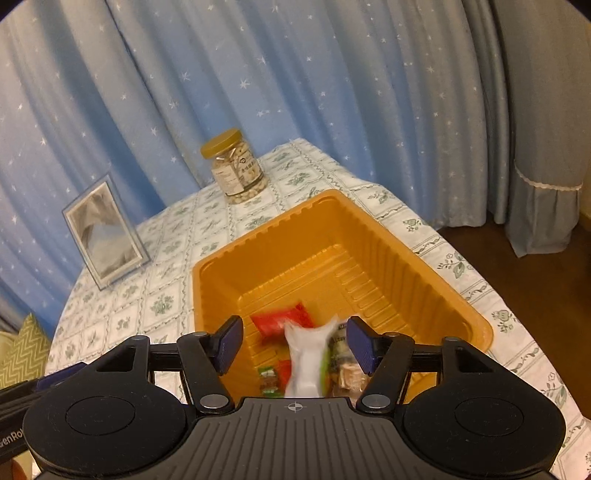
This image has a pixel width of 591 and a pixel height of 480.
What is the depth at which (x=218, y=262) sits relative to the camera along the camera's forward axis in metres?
0.34

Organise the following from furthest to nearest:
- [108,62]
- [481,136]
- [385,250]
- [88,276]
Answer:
[481,136]
[88,276]
[108,62]
[385,250]

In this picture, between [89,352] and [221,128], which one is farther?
[221,128]

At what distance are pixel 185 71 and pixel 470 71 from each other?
0.99 meters

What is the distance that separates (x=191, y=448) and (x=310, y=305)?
0.912ft

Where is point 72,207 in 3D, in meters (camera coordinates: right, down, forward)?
(-0.509, -0.110, 0.477)

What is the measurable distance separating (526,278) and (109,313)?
146.5cm

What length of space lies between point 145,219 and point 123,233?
0.33 metres

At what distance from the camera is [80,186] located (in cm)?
68.5

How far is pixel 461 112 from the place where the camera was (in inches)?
33.74

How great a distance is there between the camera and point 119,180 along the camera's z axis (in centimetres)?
73.9

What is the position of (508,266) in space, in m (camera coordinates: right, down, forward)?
(0.971, 0.047, 0.983)

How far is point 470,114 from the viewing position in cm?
83.7

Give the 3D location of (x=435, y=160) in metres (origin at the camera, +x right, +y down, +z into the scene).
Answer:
(0.611, -0.412, 1.043)

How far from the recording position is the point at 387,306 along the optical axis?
27.1cm

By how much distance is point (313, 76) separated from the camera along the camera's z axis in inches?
28.82

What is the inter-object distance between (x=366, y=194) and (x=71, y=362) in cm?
66.2

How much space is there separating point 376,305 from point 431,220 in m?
1.14

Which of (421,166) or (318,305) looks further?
(421,166)

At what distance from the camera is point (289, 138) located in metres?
0.77

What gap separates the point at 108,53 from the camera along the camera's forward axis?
1.504ft

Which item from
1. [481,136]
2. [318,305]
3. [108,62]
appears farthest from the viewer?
[481,136]

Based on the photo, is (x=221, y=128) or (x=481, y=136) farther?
(x=481, y=136)
